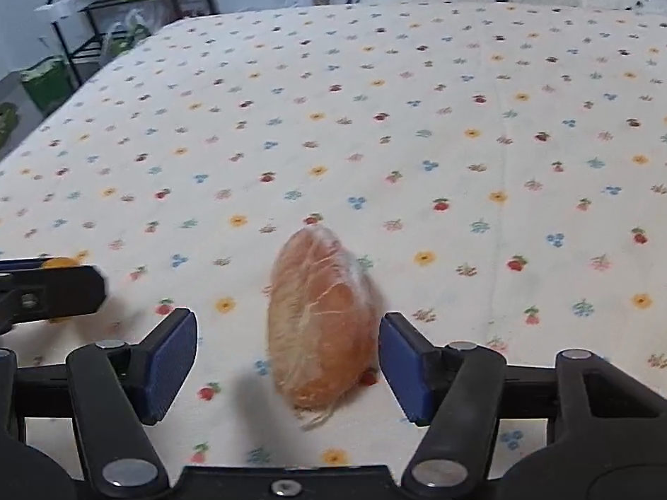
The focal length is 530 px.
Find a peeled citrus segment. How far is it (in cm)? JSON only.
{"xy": [321, 322], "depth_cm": 15.9}
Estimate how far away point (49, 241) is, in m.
0.265
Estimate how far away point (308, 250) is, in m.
0.169
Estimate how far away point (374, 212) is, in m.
0.230
